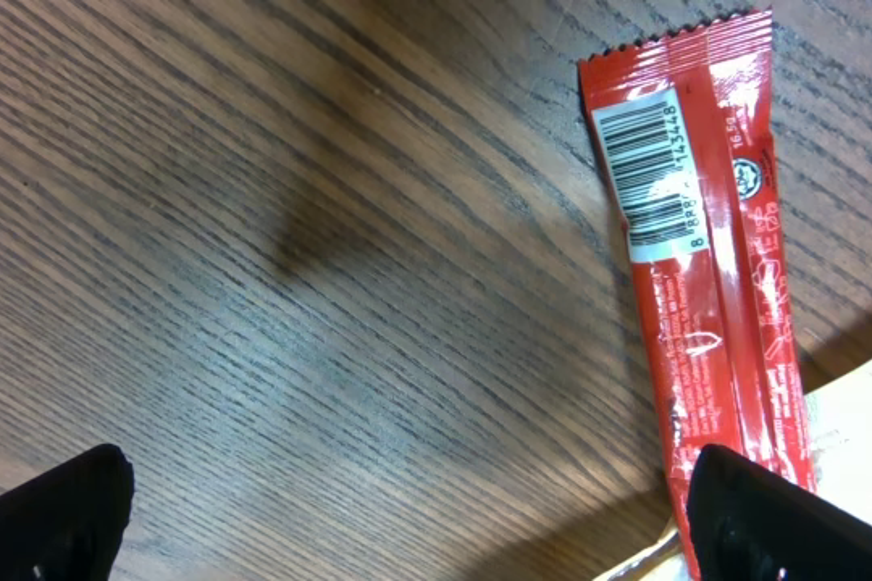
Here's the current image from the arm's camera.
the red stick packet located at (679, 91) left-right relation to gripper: right
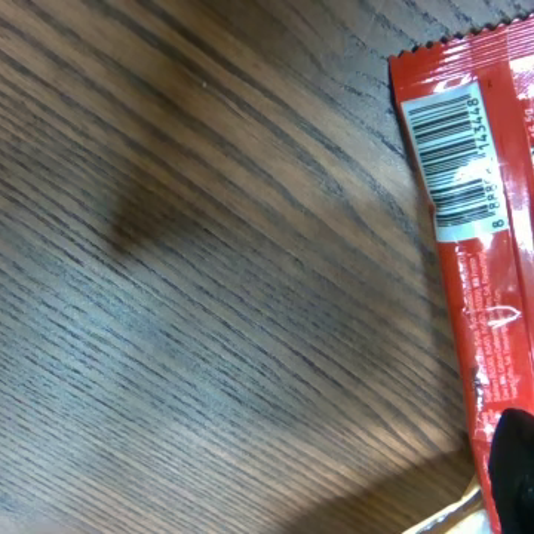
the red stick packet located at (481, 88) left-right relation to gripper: right
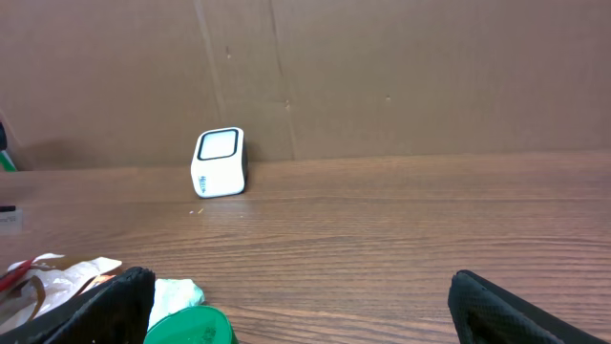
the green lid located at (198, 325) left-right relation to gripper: left
